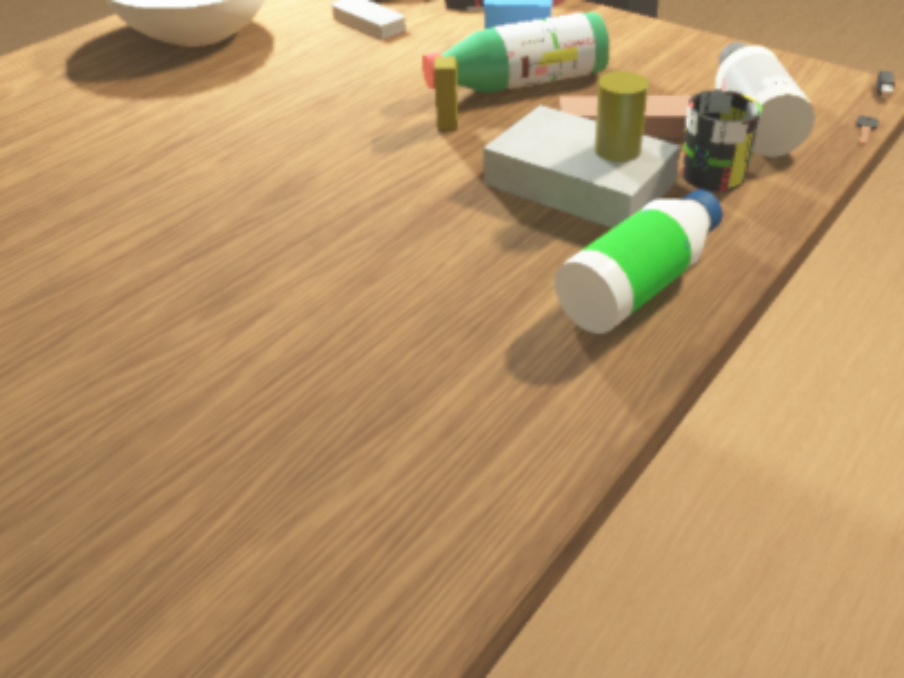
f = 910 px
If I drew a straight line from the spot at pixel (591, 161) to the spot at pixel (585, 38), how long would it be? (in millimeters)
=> 196 mm
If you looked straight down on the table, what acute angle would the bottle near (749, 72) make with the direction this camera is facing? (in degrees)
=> 1°
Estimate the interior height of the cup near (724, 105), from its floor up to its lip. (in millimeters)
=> 55 mm
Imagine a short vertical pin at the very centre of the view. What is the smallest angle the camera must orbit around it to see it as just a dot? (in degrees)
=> 49°
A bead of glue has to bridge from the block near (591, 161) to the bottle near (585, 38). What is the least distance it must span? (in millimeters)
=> 76 mm
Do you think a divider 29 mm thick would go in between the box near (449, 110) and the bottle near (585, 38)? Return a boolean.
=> False
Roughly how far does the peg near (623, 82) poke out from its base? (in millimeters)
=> 55 mm
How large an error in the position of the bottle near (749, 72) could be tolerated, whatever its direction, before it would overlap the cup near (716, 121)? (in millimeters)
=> 12 mm
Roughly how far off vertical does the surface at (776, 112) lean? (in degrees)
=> 1°
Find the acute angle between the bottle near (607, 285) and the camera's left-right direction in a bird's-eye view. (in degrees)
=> 45°
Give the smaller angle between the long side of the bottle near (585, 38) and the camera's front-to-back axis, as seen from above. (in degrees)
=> 72°
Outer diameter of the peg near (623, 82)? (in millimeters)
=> 36 mm
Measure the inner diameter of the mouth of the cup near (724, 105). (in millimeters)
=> 48 mm
